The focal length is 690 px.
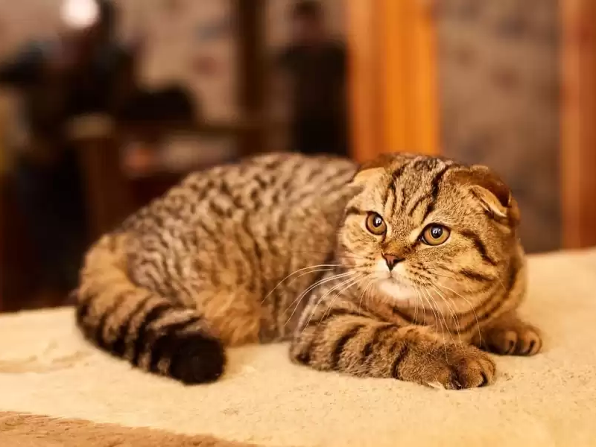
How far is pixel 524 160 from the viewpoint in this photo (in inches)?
115

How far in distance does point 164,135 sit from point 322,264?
1.44m

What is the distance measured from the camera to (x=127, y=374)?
122 cm

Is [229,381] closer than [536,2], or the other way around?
[229,381]

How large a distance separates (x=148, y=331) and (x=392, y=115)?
1.52m

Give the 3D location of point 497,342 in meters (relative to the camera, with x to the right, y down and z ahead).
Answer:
(0.36, 0.21, 1.23)

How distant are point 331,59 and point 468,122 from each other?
640 mm

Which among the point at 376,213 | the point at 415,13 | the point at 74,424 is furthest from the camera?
the point at 415,13

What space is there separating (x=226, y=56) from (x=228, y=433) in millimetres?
1906

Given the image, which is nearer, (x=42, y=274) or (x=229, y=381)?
(x=229, y=381)

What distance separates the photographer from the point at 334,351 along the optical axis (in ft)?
3.86

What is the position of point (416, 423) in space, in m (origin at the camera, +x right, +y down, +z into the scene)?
(0.16, 0.27, 0.93)

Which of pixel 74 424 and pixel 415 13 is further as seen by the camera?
pixel 415 13

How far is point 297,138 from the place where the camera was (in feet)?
8.76

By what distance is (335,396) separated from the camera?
3.45ft

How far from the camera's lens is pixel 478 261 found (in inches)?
44.9

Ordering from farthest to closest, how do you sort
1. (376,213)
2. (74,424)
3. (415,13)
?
1. (415,13)
2. (376,213)
3. (74,424)

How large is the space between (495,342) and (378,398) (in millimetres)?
311

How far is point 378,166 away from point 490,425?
1.67 feet

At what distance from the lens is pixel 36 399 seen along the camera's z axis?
1.12m

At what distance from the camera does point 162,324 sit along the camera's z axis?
1.22 metres

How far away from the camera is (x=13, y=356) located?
136 centimetres

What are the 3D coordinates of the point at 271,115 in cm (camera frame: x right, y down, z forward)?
(-10, -41, 263)
